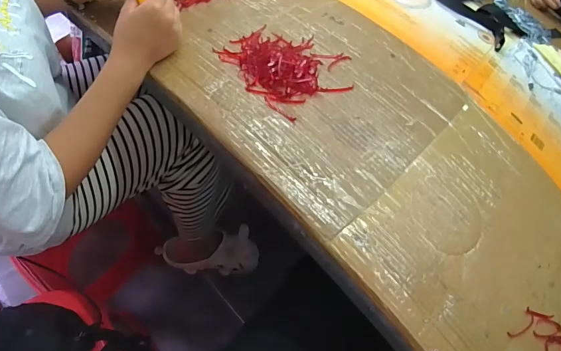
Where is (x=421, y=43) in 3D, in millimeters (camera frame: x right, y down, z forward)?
(221, -196, 569)

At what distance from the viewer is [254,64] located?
48.7cm

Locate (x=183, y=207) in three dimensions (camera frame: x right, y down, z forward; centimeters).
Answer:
(-19.4, 6.3, 80.1)

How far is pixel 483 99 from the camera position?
52.5 cm

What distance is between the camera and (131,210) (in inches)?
46.16

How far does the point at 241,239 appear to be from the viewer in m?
0.997

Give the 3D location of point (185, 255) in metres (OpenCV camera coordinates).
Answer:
(-0.219, 0.186, 0.921)

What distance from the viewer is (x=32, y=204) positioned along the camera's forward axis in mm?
391

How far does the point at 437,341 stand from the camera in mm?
347

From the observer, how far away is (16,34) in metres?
0.385

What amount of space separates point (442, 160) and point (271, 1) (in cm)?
33.2

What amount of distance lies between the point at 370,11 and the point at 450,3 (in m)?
0.182

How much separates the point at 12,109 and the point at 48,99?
5.7 centimetres

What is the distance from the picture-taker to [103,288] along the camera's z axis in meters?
0.933

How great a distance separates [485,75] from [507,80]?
0.050m

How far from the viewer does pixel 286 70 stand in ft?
1.571

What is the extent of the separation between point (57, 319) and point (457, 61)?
769 mm
